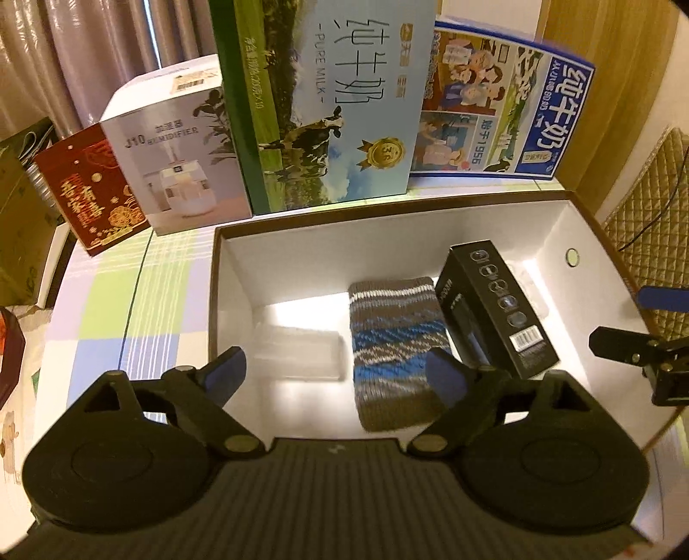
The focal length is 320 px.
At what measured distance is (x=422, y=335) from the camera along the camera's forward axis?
27.2 centimetres

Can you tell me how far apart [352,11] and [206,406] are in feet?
0.86

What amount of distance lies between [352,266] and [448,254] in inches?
3.34

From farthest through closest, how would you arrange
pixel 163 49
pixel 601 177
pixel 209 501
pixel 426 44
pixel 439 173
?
pixel 163 49 > pixel 601 177 > pixel 439 173 > pixel 426 44 > pixel 209 501

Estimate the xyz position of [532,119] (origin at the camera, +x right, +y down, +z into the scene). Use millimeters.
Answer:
(268, -220, 350)

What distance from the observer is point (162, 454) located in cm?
5.1

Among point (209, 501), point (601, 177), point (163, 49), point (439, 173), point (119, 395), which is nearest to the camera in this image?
point (209, 501)

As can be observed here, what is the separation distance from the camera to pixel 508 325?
0.22 meters

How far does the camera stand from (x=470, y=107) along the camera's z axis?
33.3cm

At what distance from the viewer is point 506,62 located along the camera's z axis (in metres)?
0.28

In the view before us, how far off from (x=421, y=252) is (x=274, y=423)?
0.646 ft

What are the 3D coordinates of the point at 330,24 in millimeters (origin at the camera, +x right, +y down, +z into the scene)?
(-6, -190, 188)

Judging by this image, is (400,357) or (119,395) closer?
(119,395)

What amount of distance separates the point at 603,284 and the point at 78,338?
0.57 meters

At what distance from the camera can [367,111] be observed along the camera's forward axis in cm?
27.4

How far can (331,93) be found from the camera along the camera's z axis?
242mm

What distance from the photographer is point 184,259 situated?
0.35m

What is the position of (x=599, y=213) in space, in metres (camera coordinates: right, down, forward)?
(0.741, -0.182, 0.683)

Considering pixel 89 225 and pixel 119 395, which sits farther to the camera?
pixel 89 225

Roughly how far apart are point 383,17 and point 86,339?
1.438ft

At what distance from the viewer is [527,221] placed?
0.911 feet

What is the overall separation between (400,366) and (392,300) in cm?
6.5

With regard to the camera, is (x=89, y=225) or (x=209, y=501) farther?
(x=89, y=225)
